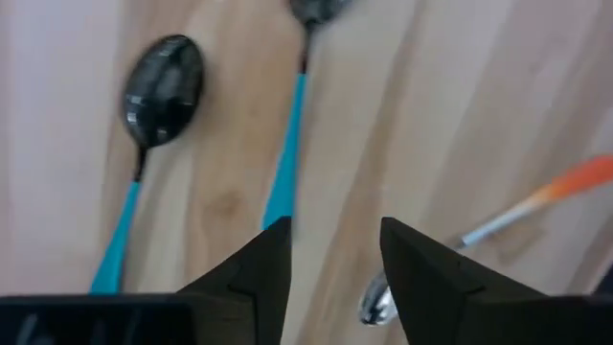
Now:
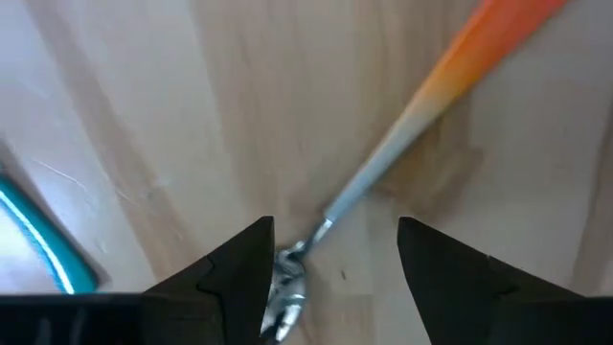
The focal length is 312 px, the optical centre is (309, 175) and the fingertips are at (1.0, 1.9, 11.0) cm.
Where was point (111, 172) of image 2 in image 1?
[357, 173]
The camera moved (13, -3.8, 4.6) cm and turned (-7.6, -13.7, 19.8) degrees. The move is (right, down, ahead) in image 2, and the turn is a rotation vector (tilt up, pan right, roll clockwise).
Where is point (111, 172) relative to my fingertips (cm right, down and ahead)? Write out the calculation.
In image 1: (357, 173)
Lens distortion: small
With the camera's turn undone = (357, 173) rotated by (7.6, 13.7, -19.8) degrees = (426, 99)
Parallax in x = 426 − 111 = 315 px
Pixels from centre = 426 − 309 = 117 px
Depth = (focal length × move right − pixels from centre × move ahead) / parallax = (312 × 13 − 117 × 4.6) / 315 = (4056 − 538.2) / 315 = 3517.8 / 315 = 11.2 cm
Right of the camera = (x − centre x) × depth / focal length = (111 − 309) × 11.2 / 312 = -7.1 cm
Down from the camera = (y − centre y) × depth / focal length = (172 − 175) × 11.2 / 312 = -0.1 cm
Offset = (right, down, depth) − fingertips = (-7.1, -0.1, 11.2) − (1.0, 1.9, 11.0) = (-8.1, -2.0, 0.2) cm
Between the fingers? no
